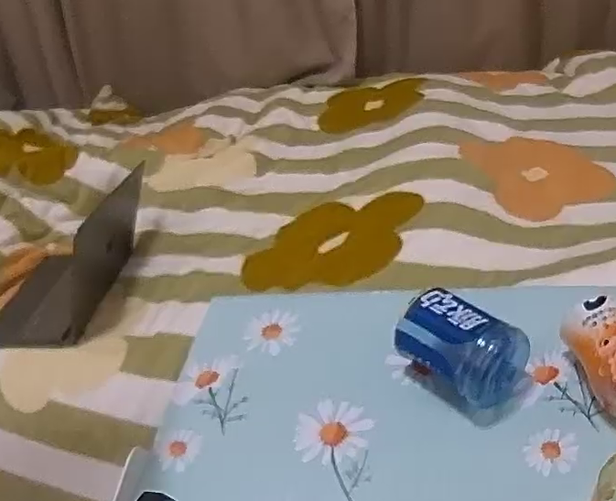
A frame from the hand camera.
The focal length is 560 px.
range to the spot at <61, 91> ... 1.7 meters.
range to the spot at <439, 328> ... 0.4 meters.
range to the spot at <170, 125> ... 1.5 meters.
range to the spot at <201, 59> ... 1.6 meters.
